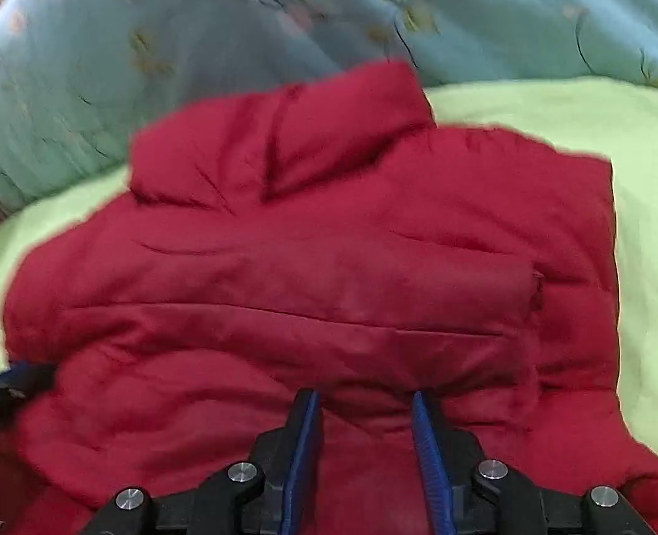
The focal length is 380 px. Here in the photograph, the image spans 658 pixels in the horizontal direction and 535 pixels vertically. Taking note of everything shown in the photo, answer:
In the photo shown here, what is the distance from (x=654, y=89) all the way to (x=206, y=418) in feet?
1.401

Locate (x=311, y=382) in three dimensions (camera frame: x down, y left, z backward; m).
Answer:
(0.039, 0.006, -0.127)

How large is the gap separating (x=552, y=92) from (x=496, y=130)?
0.360 feet

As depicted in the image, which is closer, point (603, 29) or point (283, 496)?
point (283, 496)

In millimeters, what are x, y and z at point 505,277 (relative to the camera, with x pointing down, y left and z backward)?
(2, -56, -113)

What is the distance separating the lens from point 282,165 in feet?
0.844

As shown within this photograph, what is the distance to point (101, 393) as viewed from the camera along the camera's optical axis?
13.8 centimetres

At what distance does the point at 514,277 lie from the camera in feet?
0.369

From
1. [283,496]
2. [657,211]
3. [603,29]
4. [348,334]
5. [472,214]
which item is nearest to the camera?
[283,496]

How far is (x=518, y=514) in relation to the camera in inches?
2.13

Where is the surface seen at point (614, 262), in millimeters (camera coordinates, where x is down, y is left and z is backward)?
(-5, -127, -137)

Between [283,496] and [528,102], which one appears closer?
[283,496]

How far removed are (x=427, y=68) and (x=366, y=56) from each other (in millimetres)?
55

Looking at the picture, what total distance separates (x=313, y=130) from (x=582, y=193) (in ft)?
0.581

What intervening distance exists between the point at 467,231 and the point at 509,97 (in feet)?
0.685

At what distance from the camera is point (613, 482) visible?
8.6 cm

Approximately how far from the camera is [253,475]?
71mm

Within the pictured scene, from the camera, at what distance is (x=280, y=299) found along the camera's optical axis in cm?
13.3

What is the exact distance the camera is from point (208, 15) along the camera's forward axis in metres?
0.292

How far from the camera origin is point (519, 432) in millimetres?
107

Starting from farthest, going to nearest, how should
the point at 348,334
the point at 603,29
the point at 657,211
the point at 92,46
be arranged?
the point at 92,46 → the point at 603,29 → the point at 657,211 → the point at 348,334

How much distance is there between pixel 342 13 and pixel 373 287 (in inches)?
10.90
